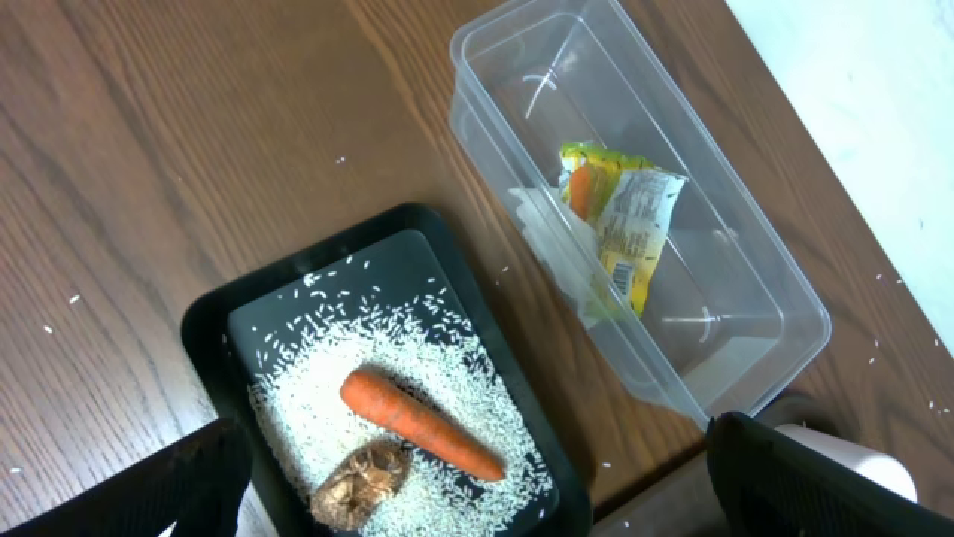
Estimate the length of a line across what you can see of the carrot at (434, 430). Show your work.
Actual size ≈ 13.2 cm
Edges: (344, 382), (501, 467)
Apparent size = √((501 − 344)² + (467 − 382)²) = 179 px
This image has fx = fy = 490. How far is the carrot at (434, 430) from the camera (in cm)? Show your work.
Distance from the camera = focal length × actual size ÷ apparent size = 490 × 13.2 ÷ 179 = 36.1 cm
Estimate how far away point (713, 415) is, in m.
0.32
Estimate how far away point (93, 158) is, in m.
0.34
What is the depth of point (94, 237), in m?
0.34
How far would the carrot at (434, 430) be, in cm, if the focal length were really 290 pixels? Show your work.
Distance from the camera = focal length × actual size ÷ apparent size = 290 × 13.2 ÷ 179 = 21.4 cm
